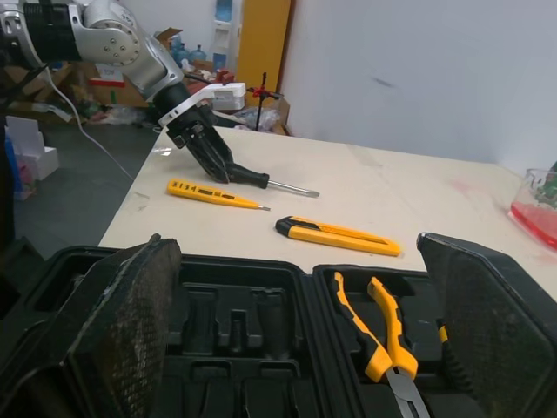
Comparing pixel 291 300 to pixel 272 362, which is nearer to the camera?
pixel 272 362

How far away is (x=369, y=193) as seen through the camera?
0.529 metres

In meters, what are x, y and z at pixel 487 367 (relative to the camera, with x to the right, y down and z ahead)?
(0.043, 0.032, 0.068)

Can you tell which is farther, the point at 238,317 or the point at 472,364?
the point at 238,317

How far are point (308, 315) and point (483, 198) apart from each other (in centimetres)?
50.2

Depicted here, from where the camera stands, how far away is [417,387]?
0.213m

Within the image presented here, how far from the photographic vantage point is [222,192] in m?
0.422

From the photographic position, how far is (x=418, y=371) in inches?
8.97

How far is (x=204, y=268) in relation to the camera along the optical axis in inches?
10.73

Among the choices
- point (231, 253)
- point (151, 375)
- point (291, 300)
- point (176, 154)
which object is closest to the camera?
point (151, 375)

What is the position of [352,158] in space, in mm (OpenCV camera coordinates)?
(148, -104, 674)

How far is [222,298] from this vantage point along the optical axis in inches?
9.84

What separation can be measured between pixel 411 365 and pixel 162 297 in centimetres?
19.2

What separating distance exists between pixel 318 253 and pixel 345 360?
157 mm

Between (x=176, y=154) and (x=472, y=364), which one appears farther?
(x=176, y=154)

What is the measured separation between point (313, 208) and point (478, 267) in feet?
1.250

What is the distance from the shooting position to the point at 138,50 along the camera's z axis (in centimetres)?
38.6

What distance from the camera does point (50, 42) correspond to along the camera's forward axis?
1.154ft

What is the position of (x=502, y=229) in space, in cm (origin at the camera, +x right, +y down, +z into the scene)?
(33.1, 2.8, 49.8)

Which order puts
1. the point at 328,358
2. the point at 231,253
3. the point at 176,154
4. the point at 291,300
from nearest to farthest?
the point at 328,358 → the point at 291,300 → the point at 231,253 → the point at 176,154

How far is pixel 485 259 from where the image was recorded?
71 mm

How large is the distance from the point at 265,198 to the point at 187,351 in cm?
25.8

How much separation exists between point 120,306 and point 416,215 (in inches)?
19.14
